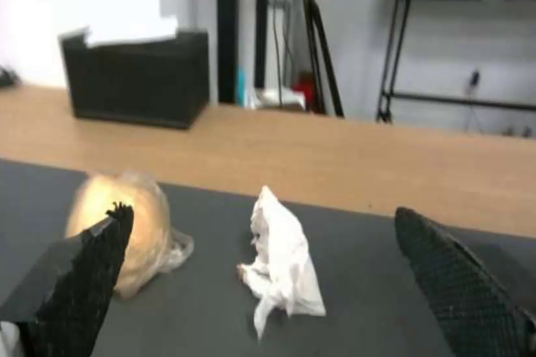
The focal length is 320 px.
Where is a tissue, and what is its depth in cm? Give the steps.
Pixel: (282, 262)
Edges: (237, 270), (309, 249)
Apparent size = sqrt((309 - 237)^2 + (270 - 249)^2) = 75 px
True size: about 5.8 cm
Distance from the camera = focal length * true size / apparent size = 320 * 5.8 / 75 = 24.7 cm
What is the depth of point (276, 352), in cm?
21.7
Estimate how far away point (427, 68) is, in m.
2.748
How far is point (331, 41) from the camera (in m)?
2.778
